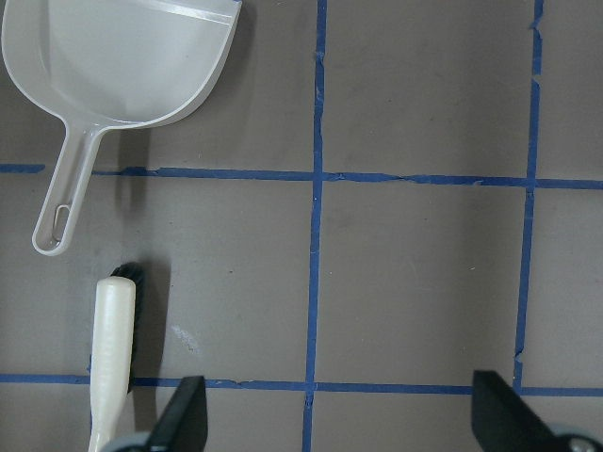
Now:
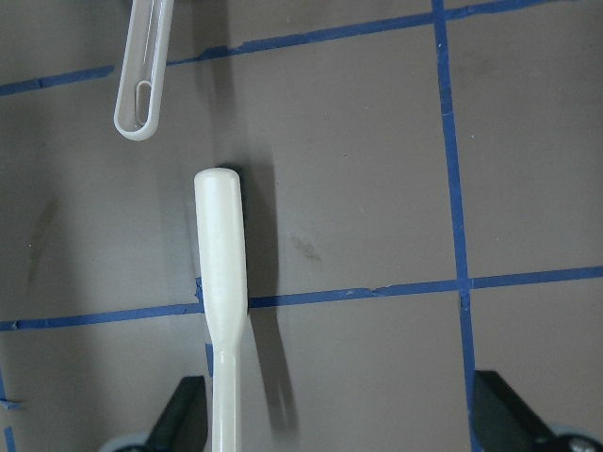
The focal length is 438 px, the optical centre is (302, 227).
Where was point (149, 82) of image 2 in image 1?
[68, 206]
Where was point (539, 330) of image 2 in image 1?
[363, 429]
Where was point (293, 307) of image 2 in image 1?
[170, 389]
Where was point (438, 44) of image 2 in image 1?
[314, 198]
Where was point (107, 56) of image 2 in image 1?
[40, 156]
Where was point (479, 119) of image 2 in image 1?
[337, 260]
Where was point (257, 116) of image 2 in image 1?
[163, 228]
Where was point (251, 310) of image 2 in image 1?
[134, 388]
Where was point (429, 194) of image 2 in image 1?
[292, 312]
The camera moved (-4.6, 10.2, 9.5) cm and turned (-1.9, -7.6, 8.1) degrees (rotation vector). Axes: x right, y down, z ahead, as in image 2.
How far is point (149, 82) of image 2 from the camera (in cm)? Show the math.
In image 1: (68, 206)
Lens distortion: small
Corrected for the turn = (68, 206) rotated by (1.9, 7.6, -8.1) degrees = (136, 220)
Disparity in y = 220 - 82 = 138 px
Pixels from centre = 220 - 227 = -7 px
Depth = (focal length * move down - pixels from centre * move ahead) / disparity = (438 * 10.2 - (-7) * 9.5) / 138 = (4467.6 - (-66.5)) / 138 = 4534.1 / 138 = 32.9 cm
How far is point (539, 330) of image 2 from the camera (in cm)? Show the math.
In image 1: (363, 429)
Lens distortion: small
Corrected for the turn = (363, 429) rotated by (1.9, 7.6, -8.1) degrees = (450, 403)
Disparity in x = 450 - 539 = -89 px
Pixels from centre = 450 - 302 = 148 px
Depth = (focal length * move right - pixels from centre * move ahead) / disparity = (438 * (-4.6) - 148 * 9.5) / (-89) = (-2014.8 - 1406) / (-89) = -3420.8 / (-89) = 38.4 cm
